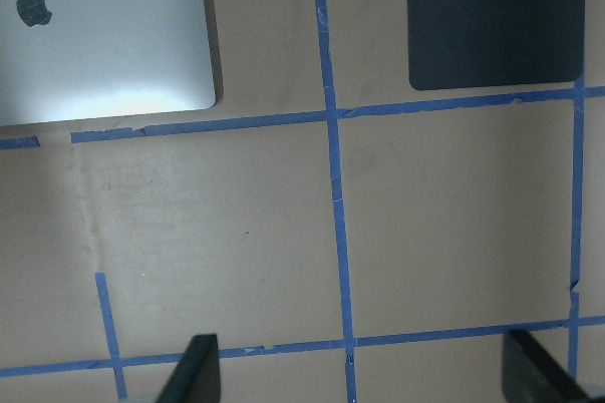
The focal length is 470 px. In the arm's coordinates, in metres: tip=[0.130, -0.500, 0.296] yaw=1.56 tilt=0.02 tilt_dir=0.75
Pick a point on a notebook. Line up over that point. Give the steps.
Notebook: at (100, 24)
Spot straight below the gripper: (332, 195)
Gap right in the picture ≈ -0.207 m
Gap up in the picture ≈ 0.165 m
Picture right, in the arm's axes = (cos(yaw), sin(yaw)) = (cos(1.56), sin(1.56)) = (0.011, 1.000)
Picture up, in the arm's axes = (-sin(yaw), cos(yaw)) = (-1.000, 0.011)
Move = gap right × picture right + gap up × picture up = -0.207 × (0.011, 1.000) + 0.165 × (-1.000, 0.011) = (-0.167, -0.205) m
Target = tip + move = (0.130, -0.500) + (-0.167, -0.205) = (-0.037, -0.705) m
Distance to move = √((-0.167)² + (-0.205)²) = 0.264 m
Lined up before moving (within 0.02 m)? 0.264 ≥ 0.02, so no
